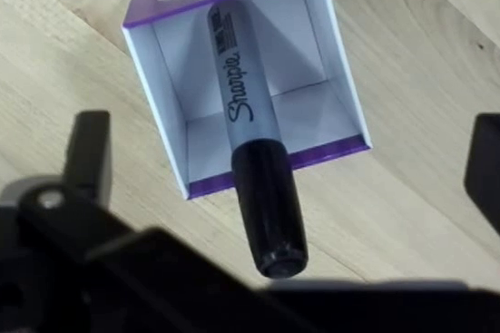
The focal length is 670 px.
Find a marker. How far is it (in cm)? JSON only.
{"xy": [261, 169], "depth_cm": 25.2}
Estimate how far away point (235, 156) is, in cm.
26.2
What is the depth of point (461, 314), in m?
0.09
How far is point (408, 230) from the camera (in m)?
0.38
